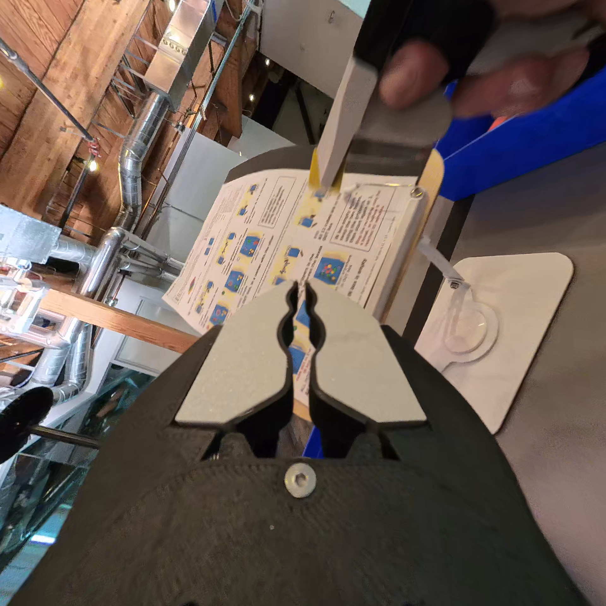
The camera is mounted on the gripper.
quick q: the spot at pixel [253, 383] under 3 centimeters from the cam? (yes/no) No
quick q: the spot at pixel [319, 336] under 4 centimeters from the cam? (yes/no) No
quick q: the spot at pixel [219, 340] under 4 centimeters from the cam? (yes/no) No
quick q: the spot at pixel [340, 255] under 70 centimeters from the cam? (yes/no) Yes
